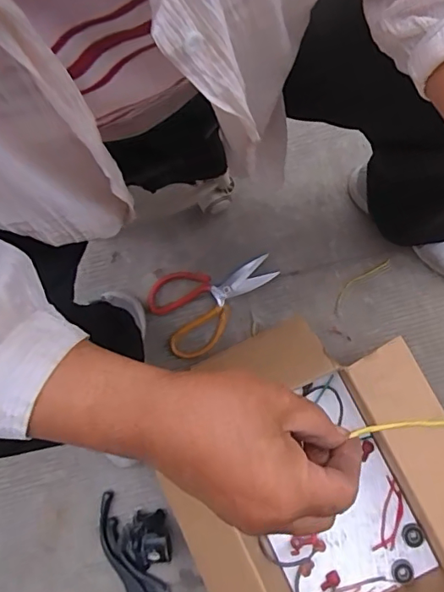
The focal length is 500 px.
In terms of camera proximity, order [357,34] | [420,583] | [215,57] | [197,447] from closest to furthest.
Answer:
[197,447]
[215,57]
[357,34]
[420,583]

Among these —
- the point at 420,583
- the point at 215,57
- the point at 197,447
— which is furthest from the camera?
the point at 420,583

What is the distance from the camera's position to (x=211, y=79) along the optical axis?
0.292m

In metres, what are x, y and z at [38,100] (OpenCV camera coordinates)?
(-0.099, -0.107, 0.275)

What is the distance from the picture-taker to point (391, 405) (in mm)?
638

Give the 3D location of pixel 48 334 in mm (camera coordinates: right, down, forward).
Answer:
(-93, 19, 283)

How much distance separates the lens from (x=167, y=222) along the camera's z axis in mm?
803

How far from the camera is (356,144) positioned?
0.791 metres

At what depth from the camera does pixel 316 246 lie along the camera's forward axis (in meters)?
0.783

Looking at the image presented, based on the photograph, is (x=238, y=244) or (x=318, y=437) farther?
(x=238, y=244)

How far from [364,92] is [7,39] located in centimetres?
55.0

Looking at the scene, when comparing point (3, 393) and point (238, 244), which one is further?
point (238, 244)

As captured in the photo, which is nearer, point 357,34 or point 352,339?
point 357,34

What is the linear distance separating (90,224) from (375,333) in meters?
0.512

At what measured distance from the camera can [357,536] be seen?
0.723m

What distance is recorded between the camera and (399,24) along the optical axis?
0.279m

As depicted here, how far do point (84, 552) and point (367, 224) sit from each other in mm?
642

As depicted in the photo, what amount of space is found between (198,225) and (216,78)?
0.507 metres

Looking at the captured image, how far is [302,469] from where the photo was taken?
0.258m

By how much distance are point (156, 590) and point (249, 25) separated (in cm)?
74.2

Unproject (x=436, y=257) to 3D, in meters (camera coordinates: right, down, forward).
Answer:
(0.328, -0.060, 0.733)

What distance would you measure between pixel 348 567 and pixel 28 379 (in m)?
0.630

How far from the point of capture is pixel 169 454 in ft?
0.856
